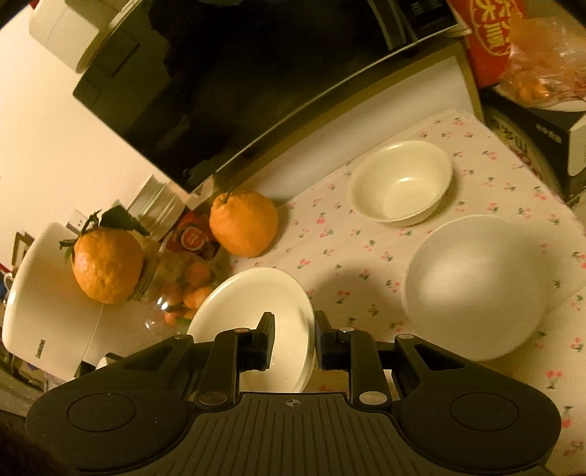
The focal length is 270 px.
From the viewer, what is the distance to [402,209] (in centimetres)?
28.5

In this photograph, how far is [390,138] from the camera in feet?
1.178

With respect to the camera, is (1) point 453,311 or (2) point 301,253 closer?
(1) point 453,311

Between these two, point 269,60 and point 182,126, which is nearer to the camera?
point 269,60

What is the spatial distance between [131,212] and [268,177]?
216 mm

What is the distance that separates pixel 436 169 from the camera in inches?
9.85

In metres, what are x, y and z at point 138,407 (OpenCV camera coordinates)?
(-0.035, 0.035, 0.047)

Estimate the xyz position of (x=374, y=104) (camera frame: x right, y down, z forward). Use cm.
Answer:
(11.5, -21.2, 33.8)

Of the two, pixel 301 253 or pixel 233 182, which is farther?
pixel 233 182

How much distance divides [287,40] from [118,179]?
15.07 inches

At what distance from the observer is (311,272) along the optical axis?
0.321 m

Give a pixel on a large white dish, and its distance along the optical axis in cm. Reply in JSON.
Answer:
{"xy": [476, 286], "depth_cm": 19.4}

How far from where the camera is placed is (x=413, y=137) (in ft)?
1.088

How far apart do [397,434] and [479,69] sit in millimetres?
626

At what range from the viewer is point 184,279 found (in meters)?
0.364

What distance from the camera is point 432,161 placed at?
0.254 metres

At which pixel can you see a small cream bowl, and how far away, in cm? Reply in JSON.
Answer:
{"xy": [401, 183], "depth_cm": 29.7}

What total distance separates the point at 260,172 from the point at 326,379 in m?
0.311

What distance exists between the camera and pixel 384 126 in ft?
1.189
